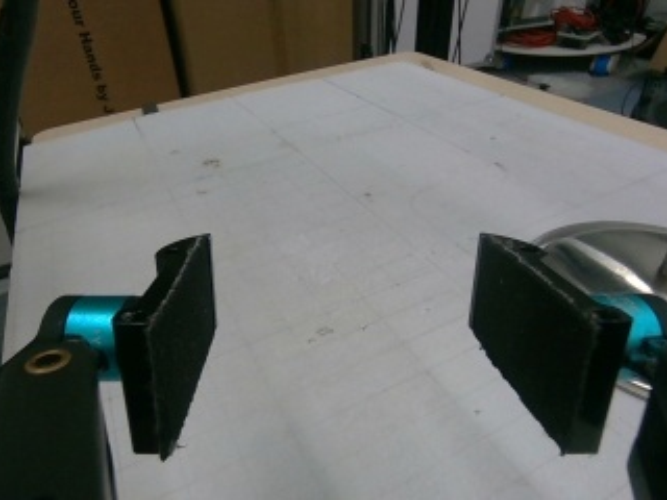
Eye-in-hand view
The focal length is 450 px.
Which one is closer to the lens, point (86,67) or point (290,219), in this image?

point (290,219)

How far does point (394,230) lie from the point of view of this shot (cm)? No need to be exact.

32

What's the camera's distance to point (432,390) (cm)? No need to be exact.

21

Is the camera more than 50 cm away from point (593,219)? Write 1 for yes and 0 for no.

0

